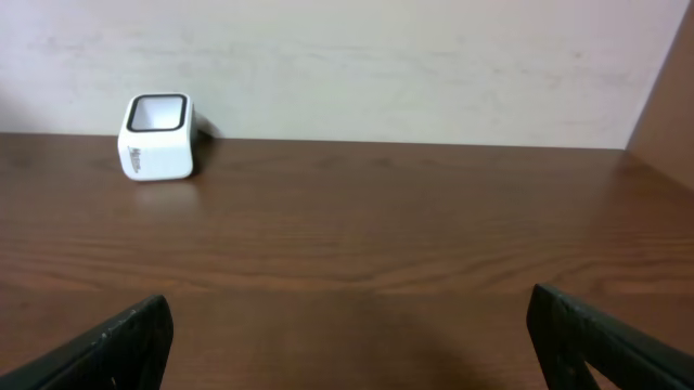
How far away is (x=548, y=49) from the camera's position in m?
0.541

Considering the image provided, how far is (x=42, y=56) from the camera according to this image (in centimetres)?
54.1

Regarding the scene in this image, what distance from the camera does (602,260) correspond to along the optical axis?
1.205 feet

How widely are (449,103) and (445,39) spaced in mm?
101

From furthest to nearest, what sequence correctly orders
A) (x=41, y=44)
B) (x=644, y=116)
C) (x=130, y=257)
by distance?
(x=644, y=116)
(x=41, y=44)
(x=130, y=257)

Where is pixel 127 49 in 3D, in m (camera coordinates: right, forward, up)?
(-0.333, 0.537, 0.222)

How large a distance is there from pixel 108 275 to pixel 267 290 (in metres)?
0.151

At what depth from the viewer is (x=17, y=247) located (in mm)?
352

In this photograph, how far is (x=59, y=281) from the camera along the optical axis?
1.037ft

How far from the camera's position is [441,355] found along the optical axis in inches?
10.47

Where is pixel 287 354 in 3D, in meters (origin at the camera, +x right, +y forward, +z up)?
(-0.042, 0.262, -0.121)

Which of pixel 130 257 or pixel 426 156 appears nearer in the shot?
pixel 130 257

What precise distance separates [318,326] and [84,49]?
562 mm

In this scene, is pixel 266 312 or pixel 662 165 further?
pixel 662 165

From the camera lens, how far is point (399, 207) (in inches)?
17.29

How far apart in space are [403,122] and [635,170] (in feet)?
1.236

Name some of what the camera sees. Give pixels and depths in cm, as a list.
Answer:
- scanner [158,135]: 45.1 cm
- pale wall [380,66]: 55.3 cm

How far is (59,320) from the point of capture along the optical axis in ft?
0.922
